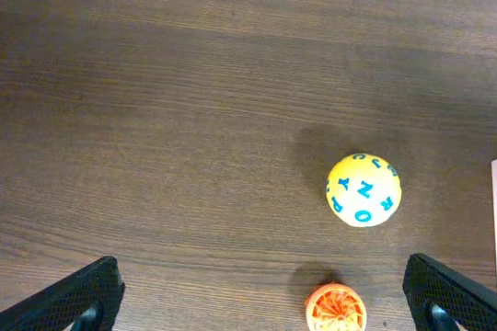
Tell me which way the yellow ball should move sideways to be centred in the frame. left
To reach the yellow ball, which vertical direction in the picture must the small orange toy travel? up
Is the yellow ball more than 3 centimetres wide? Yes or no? yes
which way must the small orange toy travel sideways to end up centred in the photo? left
